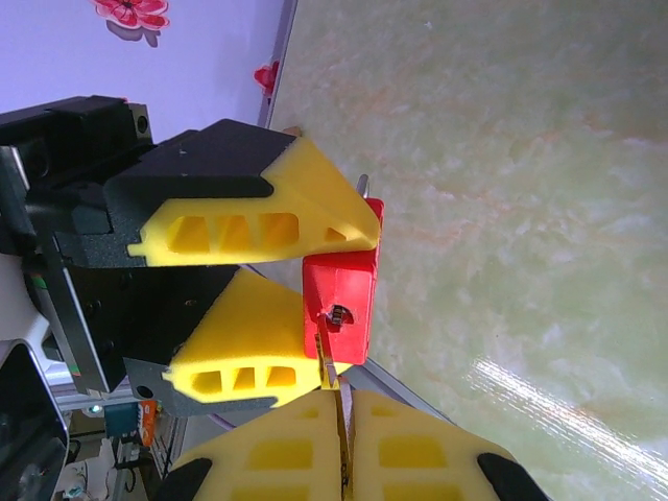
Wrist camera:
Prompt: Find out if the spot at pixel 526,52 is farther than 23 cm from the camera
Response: Yep

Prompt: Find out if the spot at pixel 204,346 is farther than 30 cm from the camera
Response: Nope

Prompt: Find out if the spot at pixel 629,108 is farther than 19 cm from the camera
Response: Yep

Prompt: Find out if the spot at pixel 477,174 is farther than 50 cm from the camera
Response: Nope

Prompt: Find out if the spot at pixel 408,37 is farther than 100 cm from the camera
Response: Nope

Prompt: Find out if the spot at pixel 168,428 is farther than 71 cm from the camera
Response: Yep

